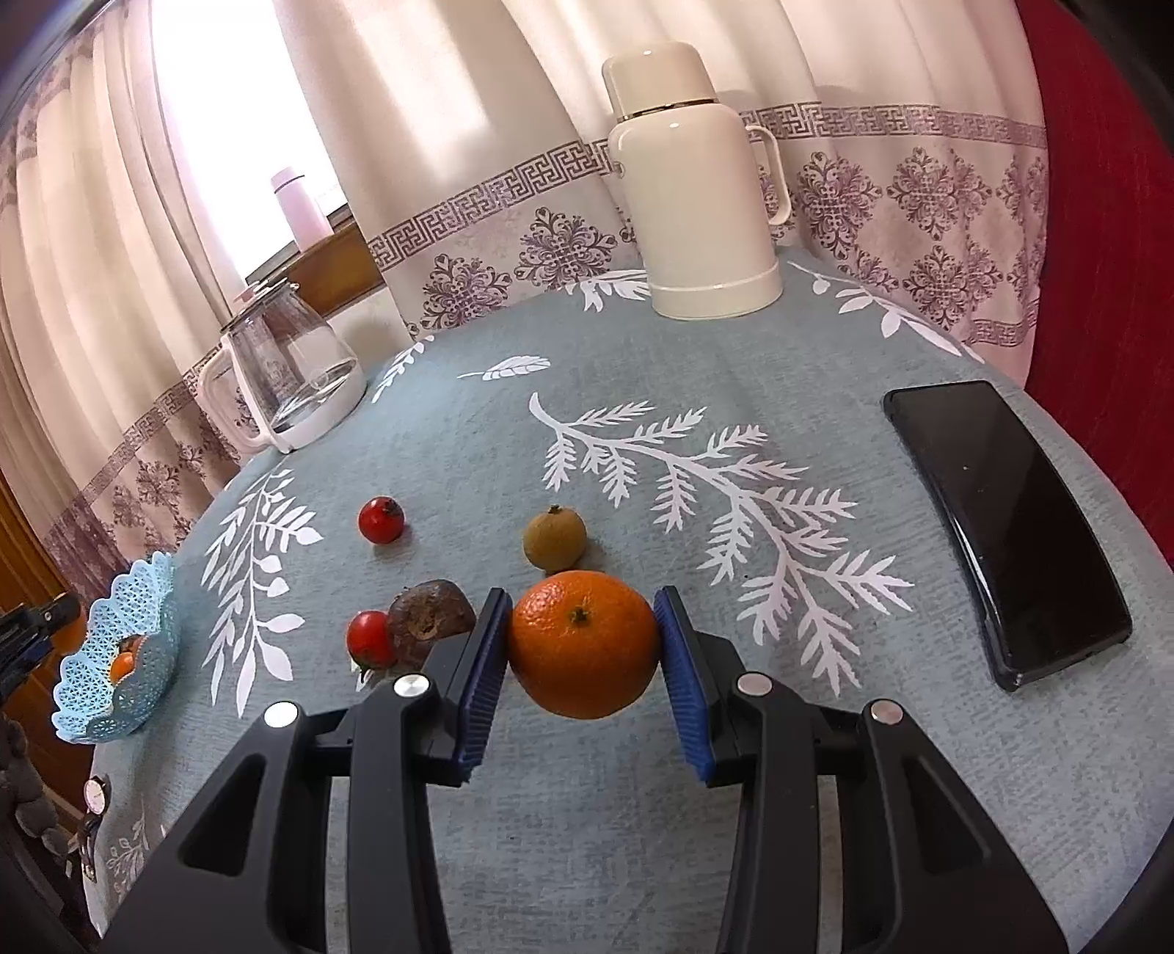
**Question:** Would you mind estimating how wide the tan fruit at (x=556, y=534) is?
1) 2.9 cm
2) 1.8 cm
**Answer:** 1)

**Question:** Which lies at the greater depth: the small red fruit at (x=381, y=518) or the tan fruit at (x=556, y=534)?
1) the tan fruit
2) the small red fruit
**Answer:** 2)

